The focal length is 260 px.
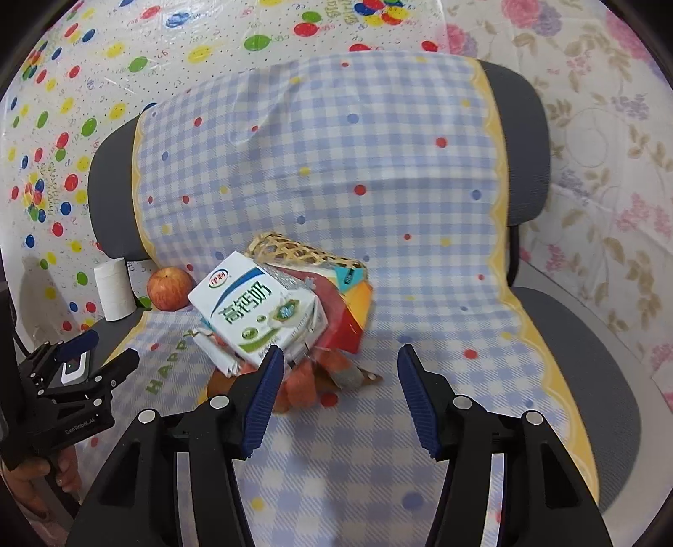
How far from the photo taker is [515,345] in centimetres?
23.0

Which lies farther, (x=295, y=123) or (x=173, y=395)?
(x=295, y=123)

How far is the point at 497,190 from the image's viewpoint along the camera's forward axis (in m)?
0.29

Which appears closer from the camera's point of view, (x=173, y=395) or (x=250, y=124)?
(x=173, y=395)

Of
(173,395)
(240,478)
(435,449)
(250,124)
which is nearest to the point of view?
(435,449)

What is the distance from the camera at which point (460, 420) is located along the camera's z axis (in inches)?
2.60

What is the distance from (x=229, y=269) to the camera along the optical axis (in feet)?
0.70

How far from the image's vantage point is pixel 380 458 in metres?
0.16

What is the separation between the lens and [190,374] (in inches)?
9.17

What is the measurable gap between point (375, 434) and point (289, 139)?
0.34 meters

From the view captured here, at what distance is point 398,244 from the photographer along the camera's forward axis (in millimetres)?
349

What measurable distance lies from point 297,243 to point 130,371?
225 mm

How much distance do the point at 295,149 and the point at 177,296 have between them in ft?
0.92

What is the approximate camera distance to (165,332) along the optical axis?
0.32 meters

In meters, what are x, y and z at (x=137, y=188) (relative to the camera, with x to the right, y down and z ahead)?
(-0.335, -0.163, 0.310)

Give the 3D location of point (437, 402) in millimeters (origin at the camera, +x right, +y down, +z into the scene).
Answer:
(33, 38, 76)

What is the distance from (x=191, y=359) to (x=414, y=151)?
1.211ft

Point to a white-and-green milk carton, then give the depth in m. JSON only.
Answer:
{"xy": [261, 312], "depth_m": 0.192}
